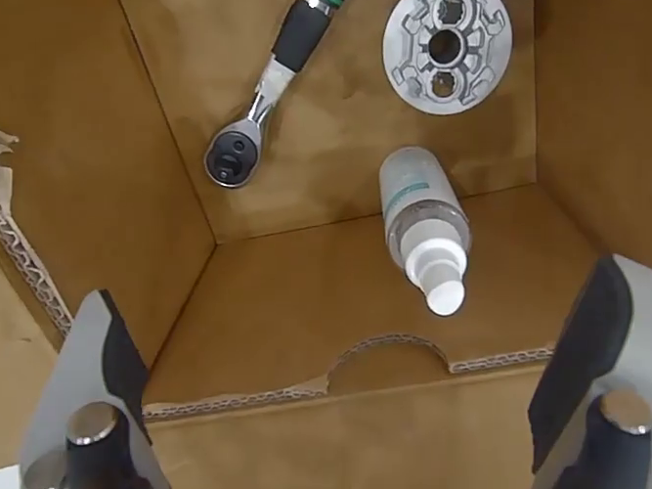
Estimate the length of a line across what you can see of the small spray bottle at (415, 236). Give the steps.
True span ≈ 3.8 cm
Edges: (388, 249), (464, 213)
Span in the image = sqrt((464 - 388)^2 + (249 - 213)^2) = 84 px
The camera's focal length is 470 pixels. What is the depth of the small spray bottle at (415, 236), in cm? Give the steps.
Distance = focal length * true span / span in the image = 470 * 3.8 / 84 = 21.3 cm
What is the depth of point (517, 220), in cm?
26.4
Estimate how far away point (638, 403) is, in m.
0.072
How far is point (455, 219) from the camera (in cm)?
21.2
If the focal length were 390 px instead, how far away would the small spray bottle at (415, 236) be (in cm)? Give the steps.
Distance = focal length * true span / span in the image = 390 * 3.8 / 84 = 17.6 cm
